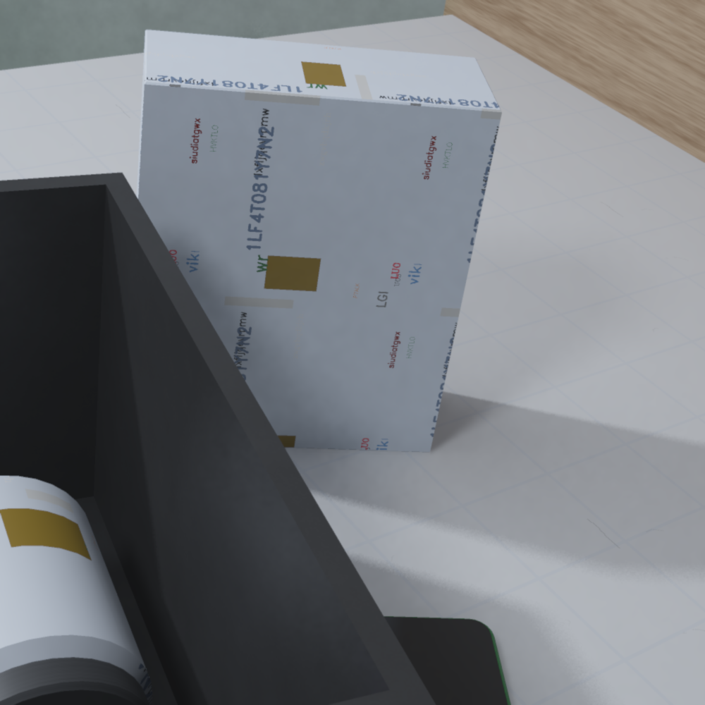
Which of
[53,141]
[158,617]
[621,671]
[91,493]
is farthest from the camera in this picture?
[53,141]

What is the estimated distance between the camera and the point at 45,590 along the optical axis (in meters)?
0.48

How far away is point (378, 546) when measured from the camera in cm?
65.3

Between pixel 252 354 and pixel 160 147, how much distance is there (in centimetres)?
11.9

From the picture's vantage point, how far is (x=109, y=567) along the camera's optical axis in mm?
613

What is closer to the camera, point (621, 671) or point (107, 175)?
point (107, 175)

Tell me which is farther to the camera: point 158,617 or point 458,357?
point 458,357

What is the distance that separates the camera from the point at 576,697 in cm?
59.0

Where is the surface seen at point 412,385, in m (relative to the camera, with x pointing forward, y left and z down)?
(0.692, -0.030, 0.017)

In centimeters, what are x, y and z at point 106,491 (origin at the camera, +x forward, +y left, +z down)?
(62.5, 11.3, 6.3)

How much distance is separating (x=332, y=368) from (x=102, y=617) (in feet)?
0.75

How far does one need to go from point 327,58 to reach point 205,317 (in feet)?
0.65

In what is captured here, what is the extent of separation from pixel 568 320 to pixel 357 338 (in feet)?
0.73

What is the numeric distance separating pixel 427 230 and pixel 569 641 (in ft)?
0.66

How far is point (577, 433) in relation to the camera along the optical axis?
752mm

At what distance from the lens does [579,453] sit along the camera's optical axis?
2.417 feet

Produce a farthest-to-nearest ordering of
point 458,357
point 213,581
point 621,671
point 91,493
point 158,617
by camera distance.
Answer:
point 458,357, point 91,493, point 621,671, point 158,617, point 213,581

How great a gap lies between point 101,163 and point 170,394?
0.47 metres

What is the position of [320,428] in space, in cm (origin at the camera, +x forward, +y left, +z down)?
(70.1, 1.6, 3.9)

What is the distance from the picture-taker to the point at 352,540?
65.4cm

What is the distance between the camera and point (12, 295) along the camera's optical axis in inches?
22.46

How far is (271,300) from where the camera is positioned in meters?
0.65
